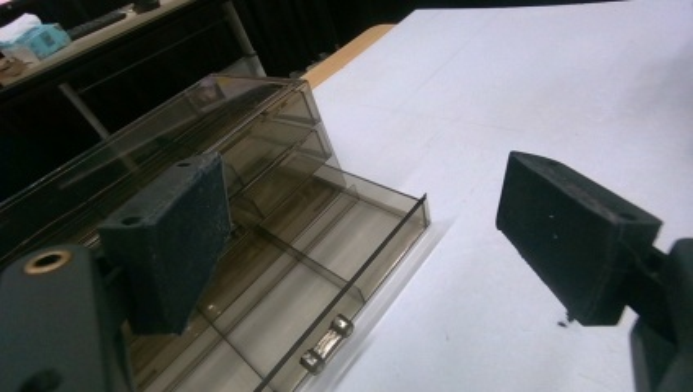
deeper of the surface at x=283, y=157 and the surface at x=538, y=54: the surface at x=538, y=54
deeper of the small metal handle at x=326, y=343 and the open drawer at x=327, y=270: the open drawer
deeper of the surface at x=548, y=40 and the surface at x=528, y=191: the surface at x=548, y=40
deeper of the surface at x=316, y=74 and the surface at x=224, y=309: the surface at x=316, y=74
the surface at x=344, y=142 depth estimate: 0.370 m
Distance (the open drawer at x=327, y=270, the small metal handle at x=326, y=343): 0.063 m
